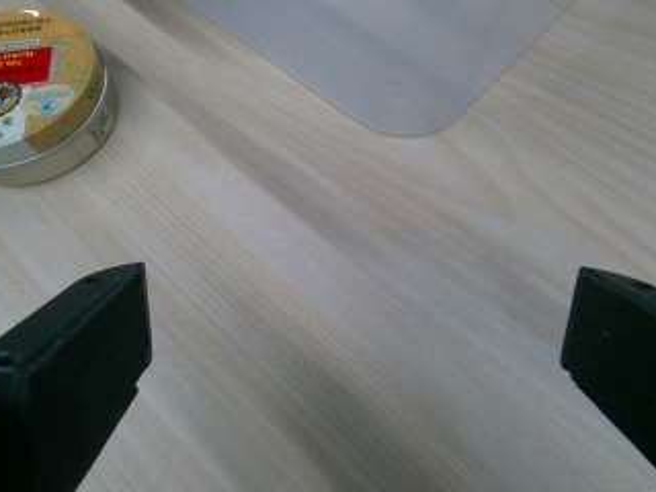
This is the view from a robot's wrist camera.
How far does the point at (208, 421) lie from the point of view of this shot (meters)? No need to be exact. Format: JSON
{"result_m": 0.13}

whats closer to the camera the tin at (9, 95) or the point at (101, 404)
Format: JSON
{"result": "point at (101, 404)"}

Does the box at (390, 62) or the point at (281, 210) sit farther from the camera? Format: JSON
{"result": "box at (390, 62)"}

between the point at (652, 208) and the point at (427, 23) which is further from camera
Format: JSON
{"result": "point at (427, 23)"}

